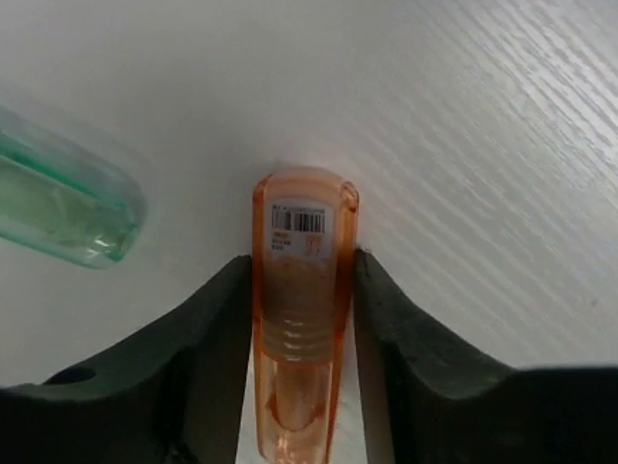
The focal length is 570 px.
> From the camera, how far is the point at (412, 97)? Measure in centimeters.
13.8 centimeters
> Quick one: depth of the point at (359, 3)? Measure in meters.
0.133 meters
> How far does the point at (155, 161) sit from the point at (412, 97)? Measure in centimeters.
6.8 centimeters
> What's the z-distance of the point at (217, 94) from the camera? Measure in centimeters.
14.1 centimeters
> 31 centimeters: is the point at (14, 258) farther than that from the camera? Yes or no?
no
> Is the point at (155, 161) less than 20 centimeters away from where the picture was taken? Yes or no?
yes
